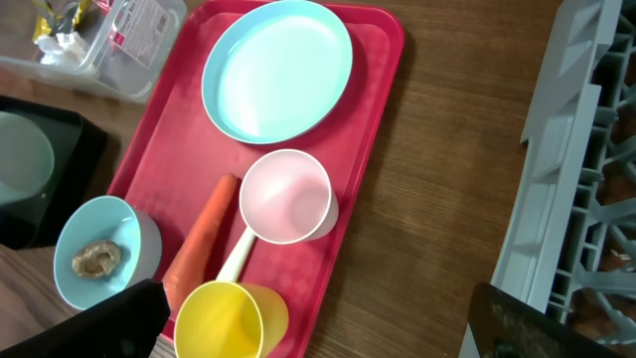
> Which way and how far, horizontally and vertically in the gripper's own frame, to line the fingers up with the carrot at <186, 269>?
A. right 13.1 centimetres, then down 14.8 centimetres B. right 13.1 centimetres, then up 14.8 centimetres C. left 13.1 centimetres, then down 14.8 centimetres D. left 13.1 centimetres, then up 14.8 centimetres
C. left 13.1 centimetres, then down 14.8 centimetres
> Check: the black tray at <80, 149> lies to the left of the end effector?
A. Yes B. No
A. Yes
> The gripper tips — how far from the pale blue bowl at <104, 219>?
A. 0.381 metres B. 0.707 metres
A. 0.381 metres
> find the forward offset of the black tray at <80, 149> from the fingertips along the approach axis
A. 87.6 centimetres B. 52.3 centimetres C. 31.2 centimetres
C. 31.2 centimetres
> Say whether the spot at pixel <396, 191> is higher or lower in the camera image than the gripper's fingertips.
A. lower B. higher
B. higher
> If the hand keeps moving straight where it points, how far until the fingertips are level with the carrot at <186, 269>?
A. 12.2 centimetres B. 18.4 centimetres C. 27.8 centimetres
B. 18.4 centimetres
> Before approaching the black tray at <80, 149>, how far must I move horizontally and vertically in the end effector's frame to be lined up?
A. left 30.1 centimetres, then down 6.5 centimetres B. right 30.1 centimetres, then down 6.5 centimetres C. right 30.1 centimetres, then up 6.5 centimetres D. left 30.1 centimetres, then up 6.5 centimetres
A. left 30.1 centimetres, then down 6.5 centimetres
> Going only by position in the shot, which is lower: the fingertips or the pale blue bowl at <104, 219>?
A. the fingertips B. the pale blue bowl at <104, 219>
A. the fingertips
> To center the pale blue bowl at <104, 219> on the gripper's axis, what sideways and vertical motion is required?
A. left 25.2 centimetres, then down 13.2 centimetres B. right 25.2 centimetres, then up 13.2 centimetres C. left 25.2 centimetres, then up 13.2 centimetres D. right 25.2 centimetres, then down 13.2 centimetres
A. left 25.2 centimetres, then down 13.2 centimetres
